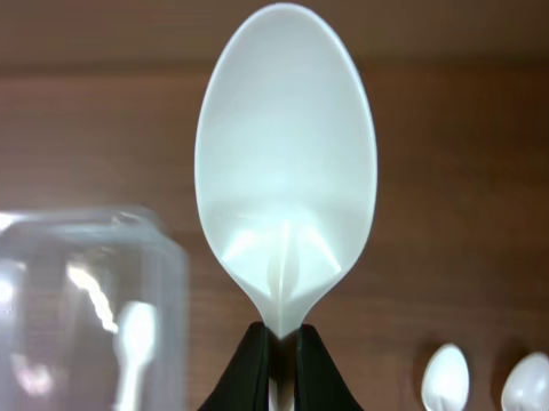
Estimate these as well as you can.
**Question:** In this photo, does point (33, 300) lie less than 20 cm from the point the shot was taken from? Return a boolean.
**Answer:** False

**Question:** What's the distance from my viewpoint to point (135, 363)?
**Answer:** 32.9 cm

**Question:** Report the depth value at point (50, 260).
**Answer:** 35.5 cm

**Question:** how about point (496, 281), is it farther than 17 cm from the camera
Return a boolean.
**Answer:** True

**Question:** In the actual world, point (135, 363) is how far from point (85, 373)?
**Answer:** 4.6 cm

